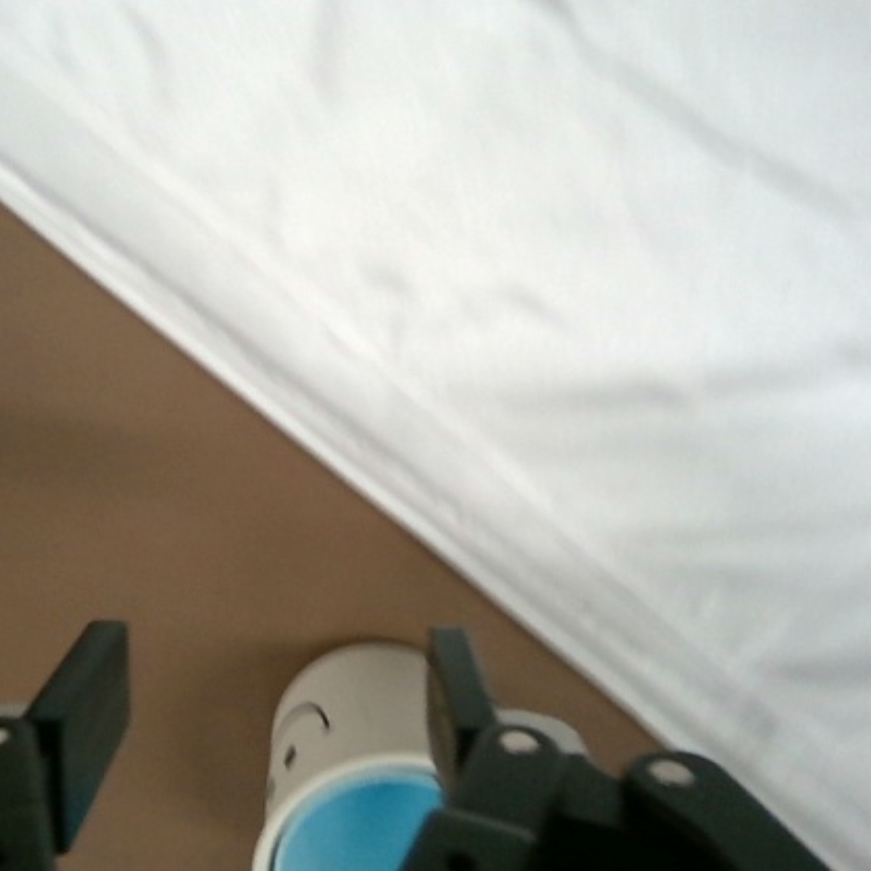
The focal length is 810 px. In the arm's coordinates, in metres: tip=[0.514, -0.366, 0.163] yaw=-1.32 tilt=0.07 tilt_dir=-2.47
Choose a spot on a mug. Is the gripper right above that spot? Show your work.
Mug: pixel (334, 736)
Going straight down, the gripper lands at: (290, 472)
Gap right in the image: about 0.014 m
Gap up in the image: about -0.074 m
Image right, in the arm's axes = (cos(yaw), sin(yaw)) = (cos(-1.32), sin(-1.32)) = (0.248, -0.969)
Image up, in the arm's axes = (-sin(yaw), cos(yaw)) = (0.969, 0.248)
Move = gap right * image right + gap up * image up = 0.014 * (0.248, -0.969) + (-0.074) * (0.969, 0.248) = (-0.068, -0.032) m
Target = tip + move = (0.514, -0.366) + (-0.068, -0.032) = (0.446, -0.398) m
Length of the move = sqrt((-0.068)^2 + (-0.032)^2) = 0.075 m
Lined up (within 0.02 m)? 0.075 >= 0.02, so no
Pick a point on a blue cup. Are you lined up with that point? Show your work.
Blue cup: pixel (365, 834)
Going straight down, the gripper lands at: (290, 472)
Gap right in the image: about 0.023 m
Gap up in the image: about -0.092 m
Image right, in the arm's axes = (cos(yaw), sin(yaw)) = (cos(-1.32), sin(-1.32)) = (0.248, -0.969)
Image up, in the arm's axes = (-sin(yaw), cos(yaw)) = (0.969, 0.248)
Move = gap right * image right + gap up * image up = 0.023 * (0.248, -0.969) + (-0.092) * (0.969, 0.248) = (-0.083, -0.045) m
Target = tip + move = (0.514, -0.366) + (-0.083, -0.045) = (0.431, -0.411) m
Length of the move = sqrt((-0.083)^2 + (-0.045)^2) = 0.094 m
Lined up (within 0.02 m)? 0.094 >= 0.02, so no
